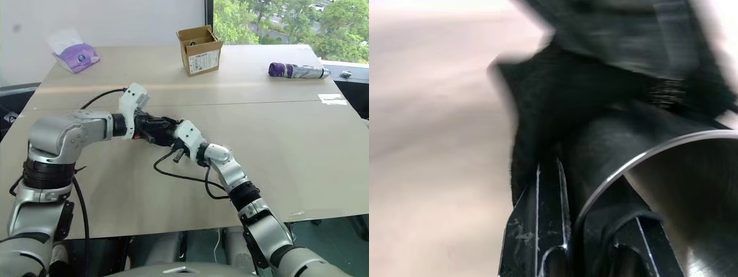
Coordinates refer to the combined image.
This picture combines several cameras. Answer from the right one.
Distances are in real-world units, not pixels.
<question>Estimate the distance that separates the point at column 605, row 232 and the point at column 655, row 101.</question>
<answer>4.5cm</answer>
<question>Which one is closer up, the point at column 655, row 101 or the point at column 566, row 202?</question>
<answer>The point at column 566, row 202</answer>
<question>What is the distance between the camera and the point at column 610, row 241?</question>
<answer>5.6cm</answer>
